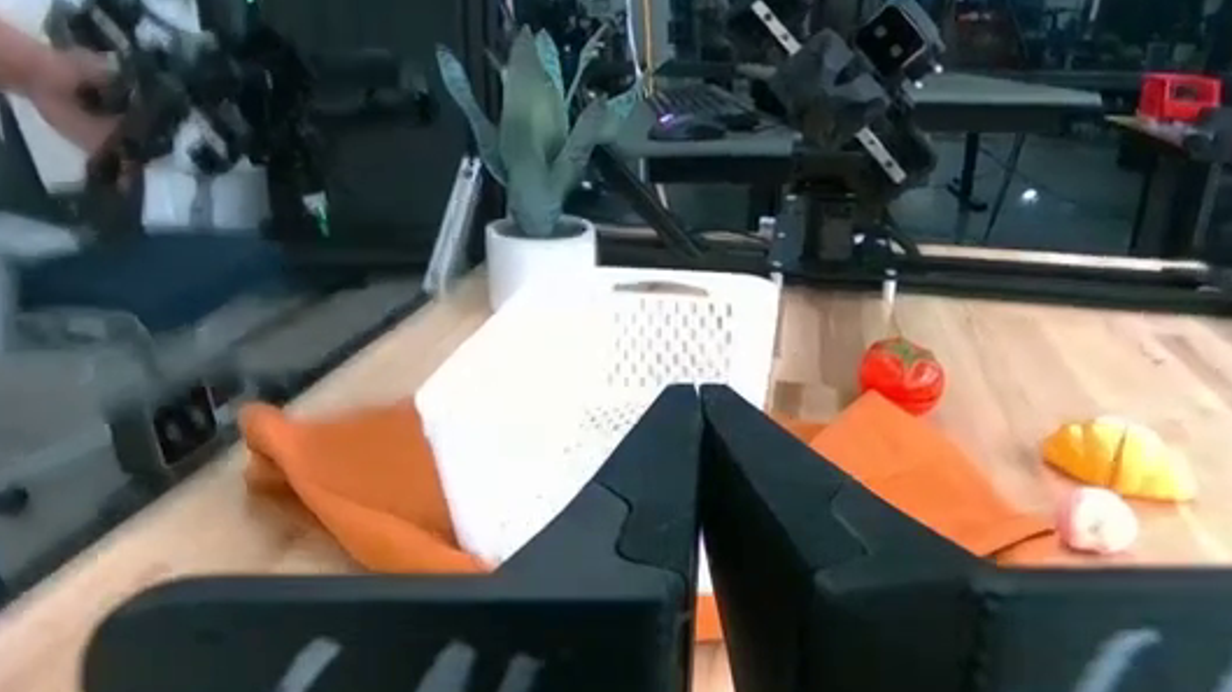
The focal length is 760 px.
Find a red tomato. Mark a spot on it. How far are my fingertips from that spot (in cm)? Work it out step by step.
Where the fingertips would meet: at (707, 414), depth ≈ 10.9 cm
Red tomato: at (902, 373), depth ≈ 47.6 cm
Ahead = object depth - fingertip depth = 47.6 - 10.9 = 36.7 cm
Right of the fingertips ≈ 15.9 cm
Down from the fingertips ≈ 3.7 cm
Distance = sqrt(ahead^2 + right^2 + down^2) = sqrt(36.7^2 + 15.9^2 + 3.7^2) = 40.2 cm
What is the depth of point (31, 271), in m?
1.447
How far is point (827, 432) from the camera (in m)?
0.417
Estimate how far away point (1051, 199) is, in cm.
318.7
